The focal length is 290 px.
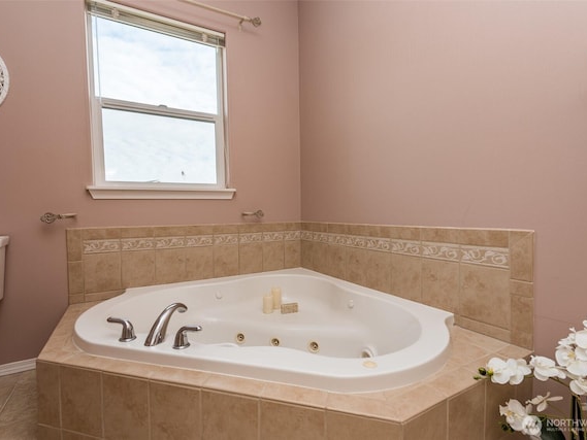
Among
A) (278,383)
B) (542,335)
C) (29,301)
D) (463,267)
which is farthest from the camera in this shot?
(29,301)

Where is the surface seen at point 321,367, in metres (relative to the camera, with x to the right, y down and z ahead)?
(0.08, 0.45, 0.89)

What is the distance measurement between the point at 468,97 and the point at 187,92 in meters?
1.73

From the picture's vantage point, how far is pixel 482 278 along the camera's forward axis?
1.27 m

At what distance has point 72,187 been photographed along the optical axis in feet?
5.45

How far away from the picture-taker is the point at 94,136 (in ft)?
5.67

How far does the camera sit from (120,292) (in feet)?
5.86

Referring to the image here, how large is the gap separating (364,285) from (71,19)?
7.72 feet

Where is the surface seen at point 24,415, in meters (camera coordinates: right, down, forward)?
(-1.23, 0.89, 1.28)

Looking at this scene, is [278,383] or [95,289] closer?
[278,383]

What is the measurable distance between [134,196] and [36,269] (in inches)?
25.9

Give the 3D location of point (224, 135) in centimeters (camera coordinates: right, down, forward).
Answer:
(-52, -63, 212)

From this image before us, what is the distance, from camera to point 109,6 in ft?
5.66

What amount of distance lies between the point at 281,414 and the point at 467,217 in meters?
1.12

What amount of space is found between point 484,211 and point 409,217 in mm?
368

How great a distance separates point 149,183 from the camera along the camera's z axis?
189 cm

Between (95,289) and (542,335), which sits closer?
(542,335)

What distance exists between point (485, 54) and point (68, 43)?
217cm

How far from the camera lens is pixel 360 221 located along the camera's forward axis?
186cm

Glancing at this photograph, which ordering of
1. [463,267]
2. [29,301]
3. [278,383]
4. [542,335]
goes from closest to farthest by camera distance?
[278,383] → [542,335] → [463,267] → [29,301]

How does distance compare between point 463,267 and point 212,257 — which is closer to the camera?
point 463,267

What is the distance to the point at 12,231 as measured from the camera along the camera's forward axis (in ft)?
5.06

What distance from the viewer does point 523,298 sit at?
1.14m
